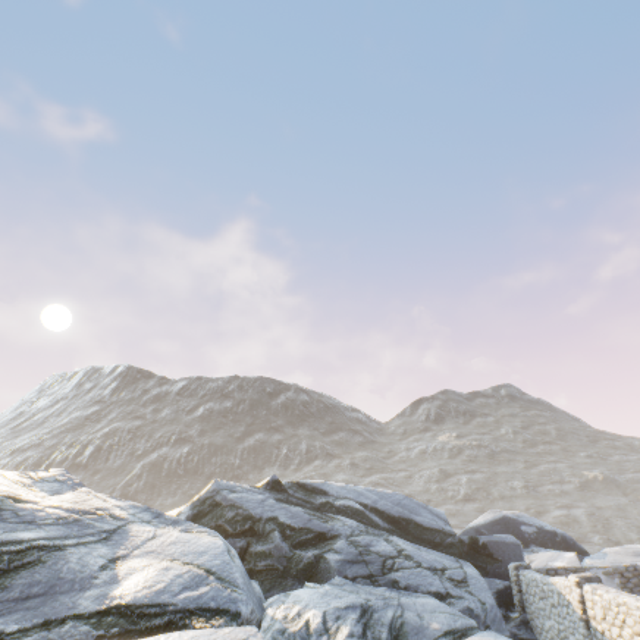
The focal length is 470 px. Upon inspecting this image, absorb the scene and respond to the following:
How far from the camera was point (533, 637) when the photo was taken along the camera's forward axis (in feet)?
51.6

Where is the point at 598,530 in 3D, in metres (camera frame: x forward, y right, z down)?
(48.33, 30.58, 23.60)

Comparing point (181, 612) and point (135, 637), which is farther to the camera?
point (181, 612)

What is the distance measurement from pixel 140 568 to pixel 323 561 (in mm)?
7661

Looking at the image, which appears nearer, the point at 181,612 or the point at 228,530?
the point at 181,612

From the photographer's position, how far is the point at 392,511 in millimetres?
20512

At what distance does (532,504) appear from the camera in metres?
59.9

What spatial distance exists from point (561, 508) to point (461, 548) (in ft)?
156

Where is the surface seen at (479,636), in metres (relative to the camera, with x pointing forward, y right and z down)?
(9.72, 3.61, 7.25)

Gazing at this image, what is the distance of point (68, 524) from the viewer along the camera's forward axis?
34.5ft

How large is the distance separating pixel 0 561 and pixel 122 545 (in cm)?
258

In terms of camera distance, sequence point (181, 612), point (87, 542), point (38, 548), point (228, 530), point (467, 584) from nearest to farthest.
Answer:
point (181, 612) → point (38, 548) → point (87, 542) → point (467, 584) → point (228, 530)

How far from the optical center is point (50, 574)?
8442mm

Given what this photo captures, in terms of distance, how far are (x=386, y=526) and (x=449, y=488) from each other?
54713 mm

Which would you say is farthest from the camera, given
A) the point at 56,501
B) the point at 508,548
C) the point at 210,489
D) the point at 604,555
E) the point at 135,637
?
the point at 604,555

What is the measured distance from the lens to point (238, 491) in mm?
18548

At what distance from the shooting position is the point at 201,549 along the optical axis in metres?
10.8

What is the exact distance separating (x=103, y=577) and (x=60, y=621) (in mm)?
1742

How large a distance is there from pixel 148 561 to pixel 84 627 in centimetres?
279

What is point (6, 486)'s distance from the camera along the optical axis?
459 inches

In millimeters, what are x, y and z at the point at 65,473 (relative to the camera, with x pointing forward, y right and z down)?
(14644, -8119, 5076)

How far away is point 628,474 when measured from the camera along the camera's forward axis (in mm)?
73777

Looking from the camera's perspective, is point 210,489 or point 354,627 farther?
point 210,489
